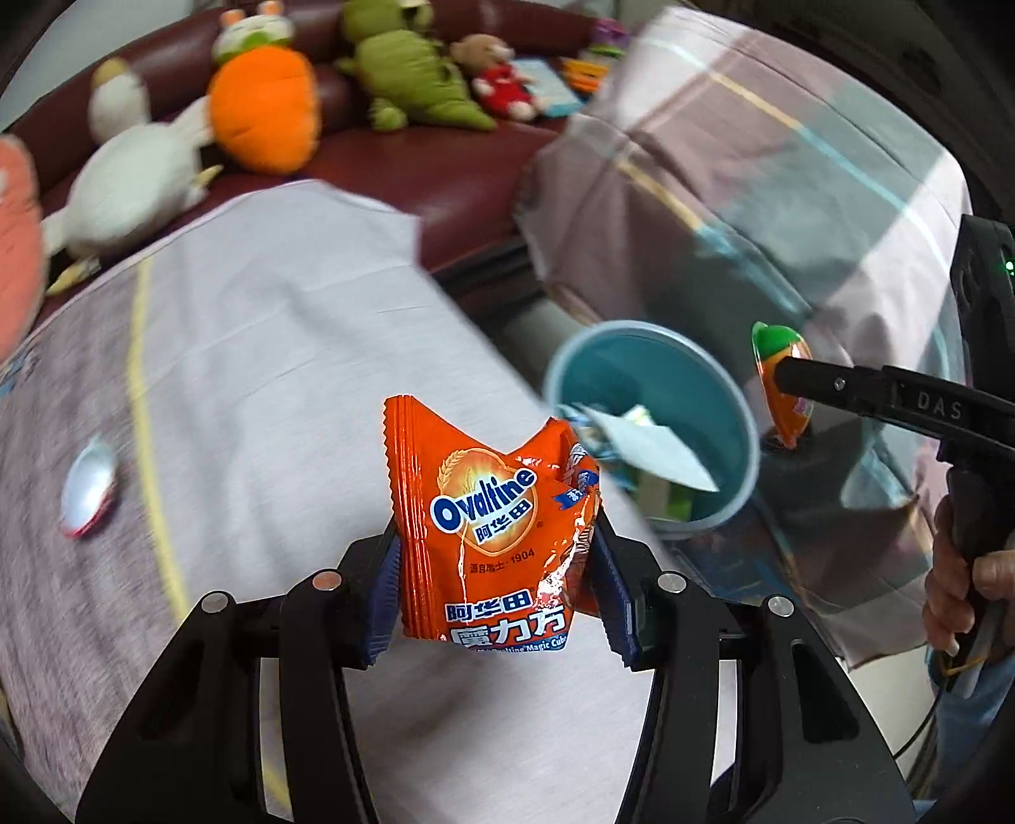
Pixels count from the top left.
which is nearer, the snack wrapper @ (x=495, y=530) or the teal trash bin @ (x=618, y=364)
The snack wrapper, by the look of it.

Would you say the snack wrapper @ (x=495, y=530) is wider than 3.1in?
no

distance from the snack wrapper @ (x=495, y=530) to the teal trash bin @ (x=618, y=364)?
Close to 15.1in.

